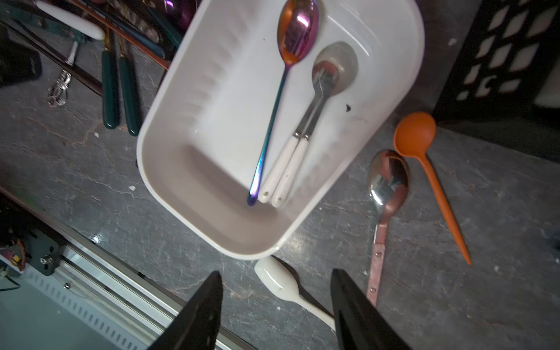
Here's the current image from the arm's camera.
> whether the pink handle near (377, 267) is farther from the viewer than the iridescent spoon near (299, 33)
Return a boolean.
True
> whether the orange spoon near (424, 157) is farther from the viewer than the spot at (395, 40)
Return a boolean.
True
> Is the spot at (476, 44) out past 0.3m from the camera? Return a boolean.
False
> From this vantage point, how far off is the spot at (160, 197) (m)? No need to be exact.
0.19m
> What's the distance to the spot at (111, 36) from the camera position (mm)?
233mm
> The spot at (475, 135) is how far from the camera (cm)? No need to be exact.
19cm
